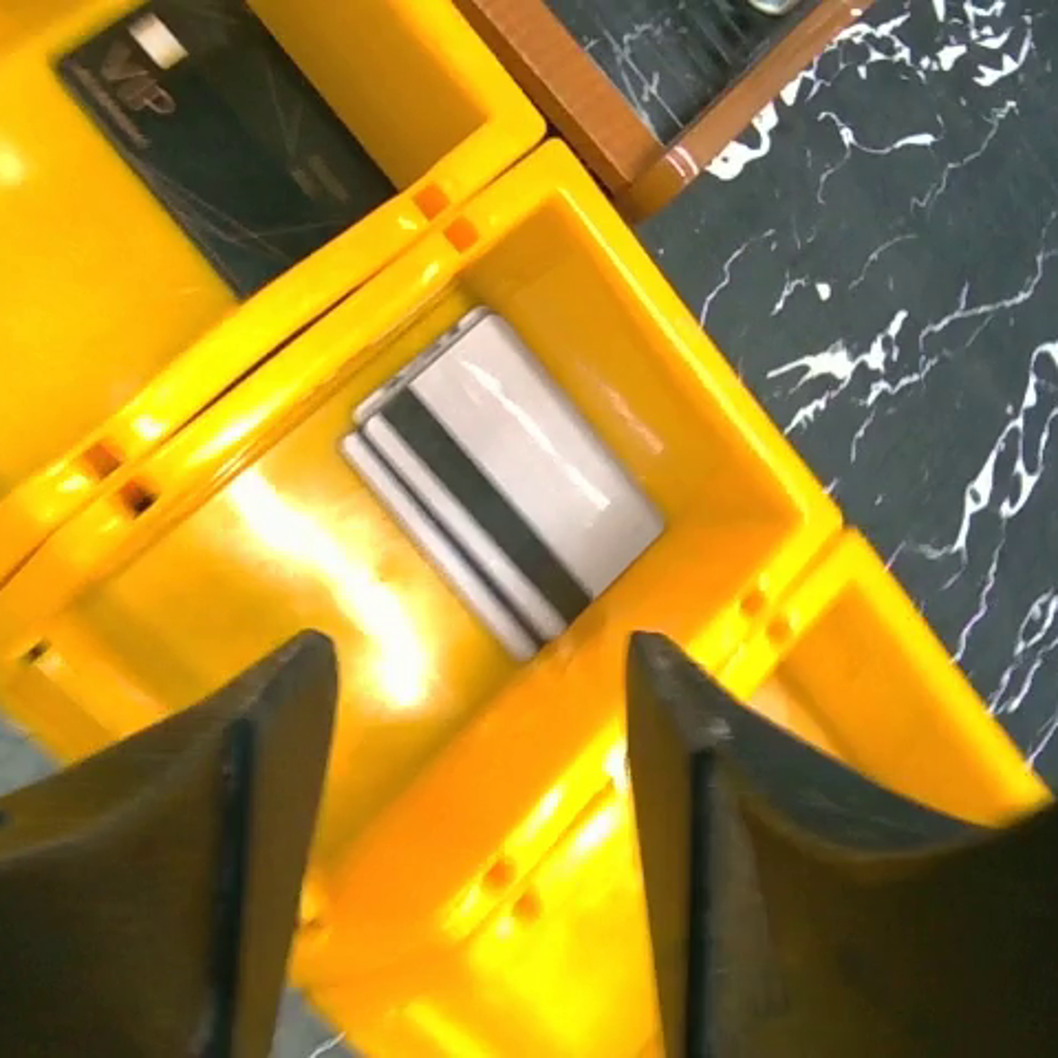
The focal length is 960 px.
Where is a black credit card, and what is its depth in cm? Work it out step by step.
Position in the image: (208, 109)
Endpoints: (151, 188), (298, 69)
Apparent size = √((298 − 151)² + (188 − 69)²) = 189 px
True size ≈ 5.4 cm
Depth = focal length × true size / apparent size = 960 × 5.4 / 189 = 27.4 cm
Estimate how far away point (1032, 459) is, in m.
0.363
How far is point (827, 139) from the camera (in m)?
0.335
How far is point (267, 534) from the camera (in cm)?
26.9
